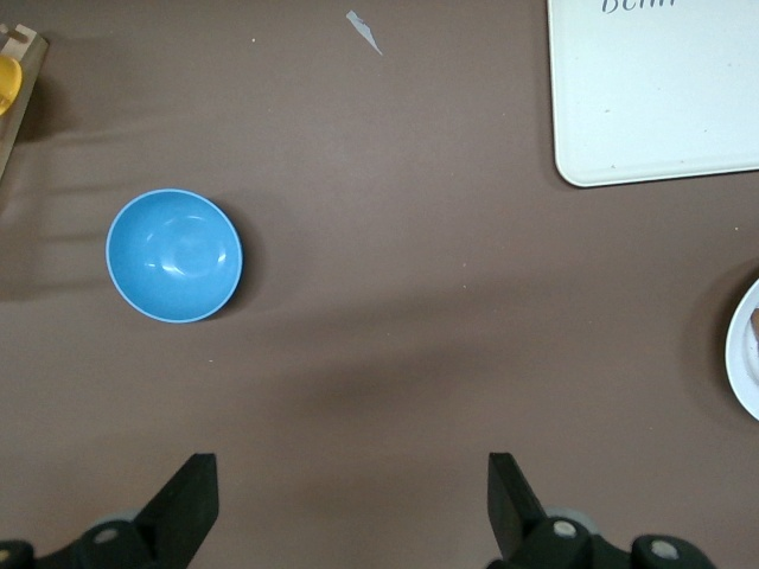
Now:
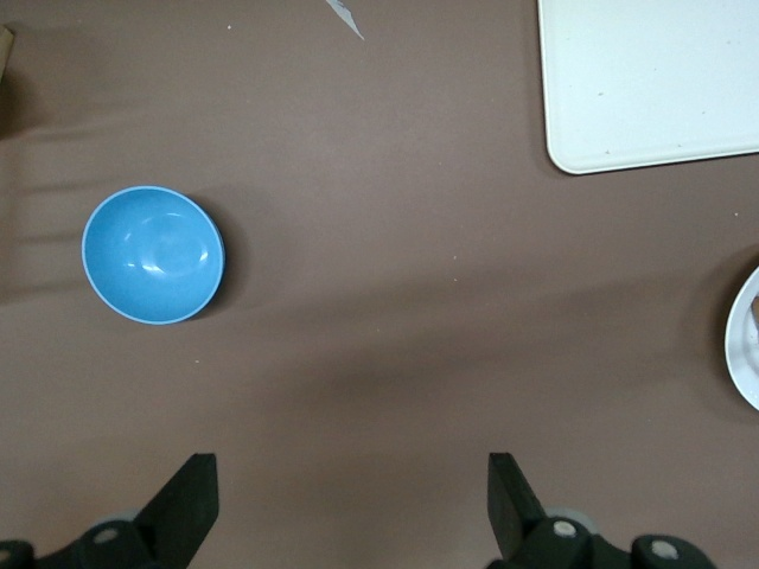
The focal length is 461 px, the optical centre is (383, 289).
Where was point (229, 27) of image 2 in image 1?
[253, 40]
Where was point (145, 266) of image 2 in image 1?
[165, 266]
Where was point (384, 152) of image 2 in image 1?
[399, 162]
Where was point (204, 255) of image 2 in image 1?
[222, 257]
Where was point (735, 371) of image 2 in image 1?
[735, 381]
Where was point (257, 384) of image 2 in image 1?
[269, 384]
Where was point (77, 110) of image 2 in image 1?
[105, 116]
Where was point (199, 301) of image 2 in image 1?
[217, 302]
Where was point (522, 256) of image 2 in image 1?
[529, 265]
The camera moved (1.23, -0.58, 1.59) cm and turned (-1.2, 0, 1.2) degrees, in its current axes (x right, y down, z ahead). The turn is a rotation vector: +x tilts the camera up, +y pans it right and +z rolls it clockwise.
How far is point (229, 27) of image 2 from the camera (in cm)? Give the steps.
Same point in image 1: (253, 40)
Lens distortion: small
Without the rotation = (253, 40) rotated by (1.2, 0, -1.2) degrees = (246, 30)
Disparity in x = 246 - 229 = 17 px
Pixels from centre = 246 - 383 = -137 px
Depth = (focal length · move right - pixels from centre · move ahead) / disparity = (461 · 1.23 - (-137) · 1.59) / 17 = (567.03 - (-217.83)) / 17 = 784.86 / 17 = 46.2 cm
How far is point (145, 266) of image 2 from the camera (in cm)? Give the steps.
Same point in image 1: (165, 266)
Lens distortion: small
Without the rotation = (165, 266) rotated by (1.2, 0, -1.2) degrees = (164, 261)
Disparity in x = 164 - 145 = 19 px
Pixels from centre = 164 - 383 = -219 px
Depth = (focal length · move right - pixels from centre · move ahead) / disparity = (461 · 1.23 - (-219) · 1.59) / 19 = (567.03 - (-348.21)) / 19 = 915.24 / 19 = 48.2 cm
